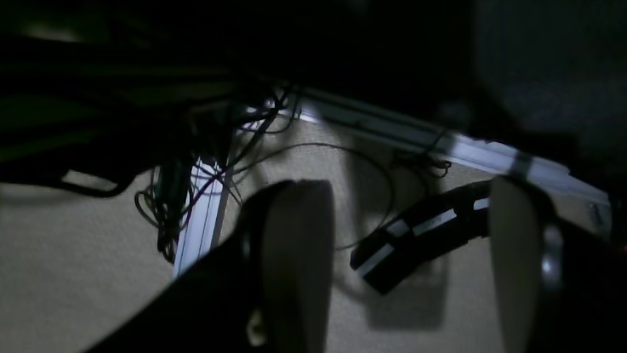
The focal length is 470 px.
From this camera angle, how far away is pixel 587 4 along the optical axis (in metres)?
0.159

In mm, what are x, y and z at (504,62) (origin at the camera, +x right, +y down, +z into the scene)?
(71, -43, 168)

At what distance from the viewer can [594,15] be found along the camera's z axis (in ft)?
0.525

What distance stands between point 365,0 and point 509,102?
0.214ft

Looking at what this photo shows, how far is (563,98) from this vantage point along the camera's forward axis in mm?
169

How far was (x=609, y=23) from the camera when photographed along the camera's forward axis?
16.0 cm

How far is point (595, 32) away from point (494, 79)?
4.0 centimetres

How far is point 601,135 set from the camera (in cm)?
17.2

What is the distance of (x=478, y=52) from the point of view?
0.554 feet

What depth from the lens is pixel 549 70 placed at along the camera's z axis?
0.548ft

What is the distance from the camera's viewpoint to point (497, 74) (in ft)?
0.558

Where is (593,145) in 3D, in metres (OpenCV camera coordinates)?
(0.114, -0.013, 0.174)

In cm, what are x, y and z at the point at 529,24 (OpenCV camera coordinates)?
(7.9, -5.6, 16.4)

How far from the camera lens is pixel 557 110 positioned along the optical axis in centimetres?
17.1
